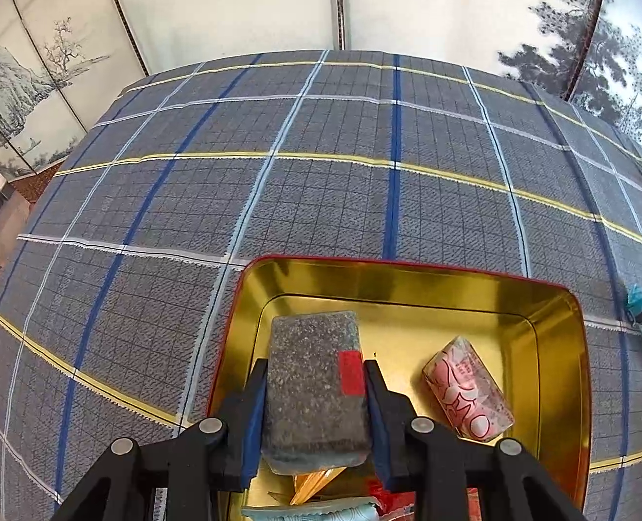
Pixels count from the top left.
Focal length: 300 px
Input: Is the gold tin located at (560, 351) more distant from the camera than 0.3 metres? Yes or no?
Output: no
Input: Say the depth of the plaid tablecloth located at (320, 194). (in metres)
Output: around 0.222 metres
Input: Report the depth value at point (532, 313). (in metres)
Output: around 0.149 metres
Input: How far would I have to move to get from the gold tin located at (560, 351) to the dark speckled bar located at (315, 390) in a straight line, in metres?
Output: around 0.139 metres
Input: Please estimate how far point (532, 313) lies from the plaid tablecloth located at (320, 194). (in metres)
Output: around 0.168 metres
